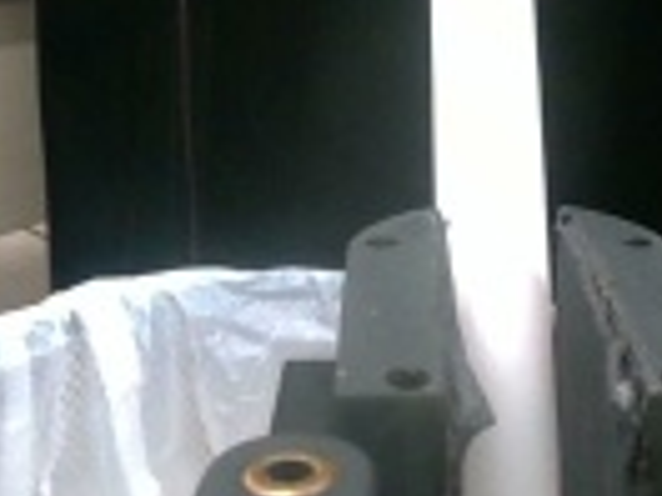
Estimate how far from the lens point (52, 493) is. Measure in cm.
Approx. 28.2 cm.
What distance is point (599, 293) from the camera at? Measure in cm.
Approx. 9.1 cm.
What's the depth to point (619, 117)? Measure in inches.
Approx. 53.3 in.
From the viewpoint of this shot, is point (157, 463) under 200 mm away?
No.
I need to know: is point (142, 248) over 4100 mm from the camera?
No.
